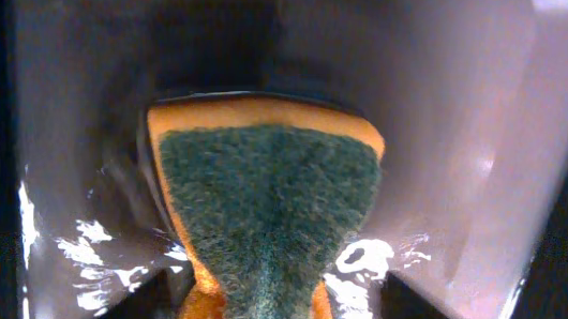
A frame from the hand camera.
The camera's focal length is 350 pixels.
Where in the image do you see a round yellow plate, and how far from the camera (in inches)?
Round yellow plate not visible
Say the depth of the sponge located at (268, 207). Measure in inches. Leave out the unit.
3.2
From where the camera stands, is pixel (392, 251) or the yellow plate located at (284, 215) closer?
No yellow plate in this image
